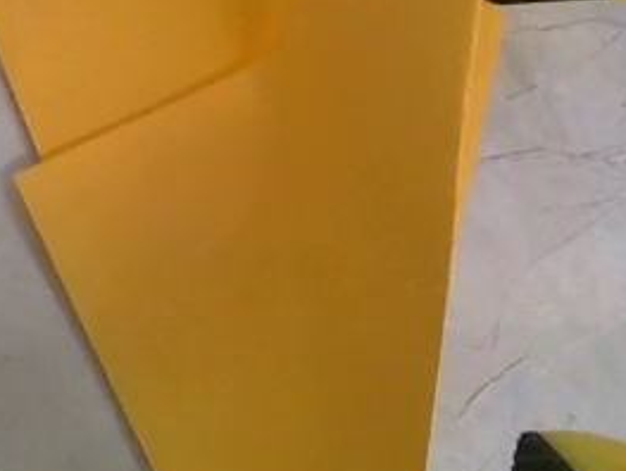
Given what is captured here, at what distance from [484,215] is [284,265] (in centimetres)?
4.4

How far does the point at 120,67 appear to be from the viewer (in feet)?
0.429

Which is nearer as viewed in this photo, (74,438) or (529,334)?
(74,438)

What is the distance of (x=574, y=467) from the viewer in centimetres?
8.4

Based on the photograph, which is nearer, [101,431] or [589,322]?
[101,431]

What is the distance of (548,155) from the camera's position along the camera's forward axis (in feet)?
0.574

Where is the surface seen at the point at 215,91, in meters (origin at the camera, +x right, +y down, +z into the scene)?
(-0.015, -0.021, 0.138)

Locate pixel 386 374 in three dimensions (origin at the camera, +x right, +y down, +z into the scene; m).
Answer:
(0.010, 0.019, 0.136)

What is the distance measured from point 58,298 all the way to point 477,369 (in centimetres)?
7.1

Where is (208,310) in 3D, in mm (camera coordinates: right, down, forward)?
(-15, 10, 131)

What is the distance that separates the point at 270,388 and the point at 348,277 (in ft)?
0.063

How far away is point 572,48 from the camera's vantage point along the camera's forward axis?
184mm

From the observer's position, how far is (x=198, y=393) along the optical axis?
0.423ft

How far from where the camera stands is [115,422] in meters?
0.124

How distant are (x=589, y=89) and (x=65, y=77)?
0.106m

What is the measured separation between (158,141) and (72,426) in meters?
0.040

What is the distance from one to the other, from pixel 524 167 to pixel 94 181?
3.23 inches

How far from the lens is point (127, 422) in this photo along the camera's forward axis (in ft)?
0.408

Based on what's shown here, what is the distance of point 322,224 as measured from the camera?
13.7 centimetres

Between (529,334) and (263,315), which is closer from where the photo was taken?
(263,315)

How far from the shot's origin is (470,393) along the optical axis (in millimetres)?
156
